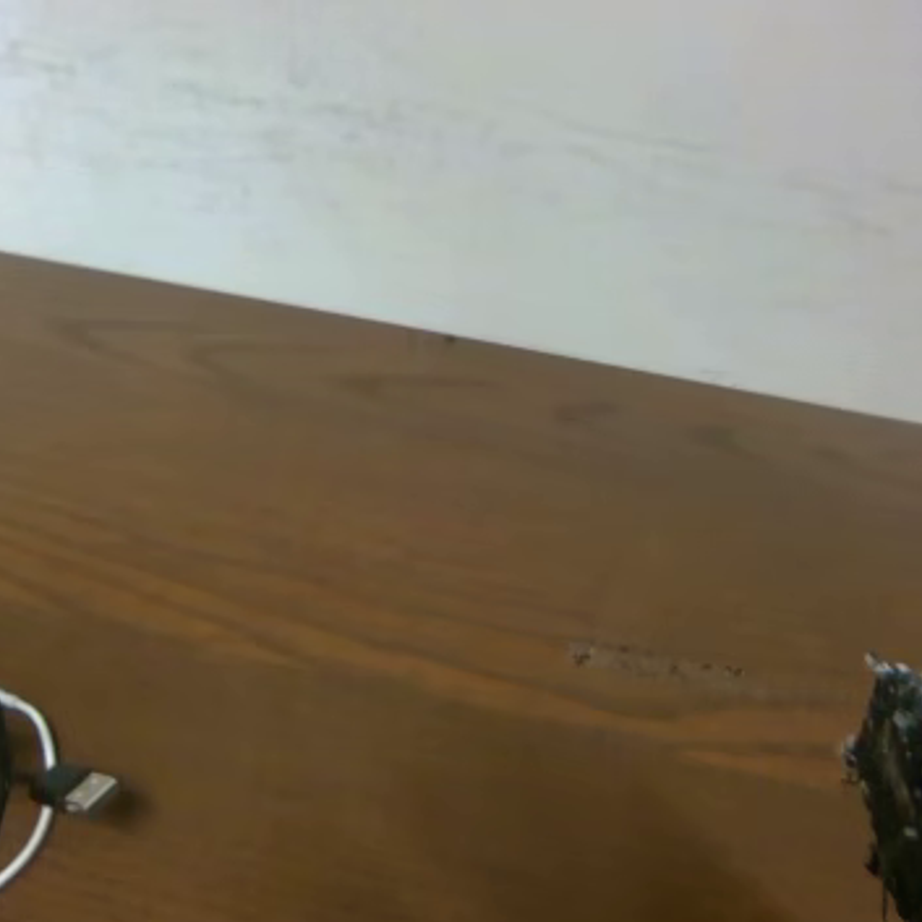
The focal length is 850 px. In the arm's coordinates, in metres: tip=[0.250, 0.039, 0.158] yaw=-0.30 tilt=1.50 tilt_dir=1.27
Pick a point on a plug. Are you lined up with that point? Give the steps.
Plug: pixel (84, 790)
Spot straight below the gripper: below the image
Error right in the image ≈ -0.090 m
Error up in the image ≈ 0.112 m
Image right, in the arm's axes = (cos(yaw), sin(yaw)) = (cos(-0.30), sin(-0.30)) = (0.955, -0.296)
Image up, in the arm's axes = (-sin(yaw), cos(yaw)) = (0.296, 0.955)
Move = error right · image right + error up · image up = -0.090 · (0.955, -0.296) + 0.112 · (0.296, 0.955) = (-0.053, 0.134) m
Goal = tip + move = (0.250, 0.039) + (-0.053, 0.134) = (0.197, 0.173) m
Distance to move = √((-0.053)² + 0.134²) = 0.144 m
Lined up (within 0.02 m)? 0.144 ≥ 0.02, so no
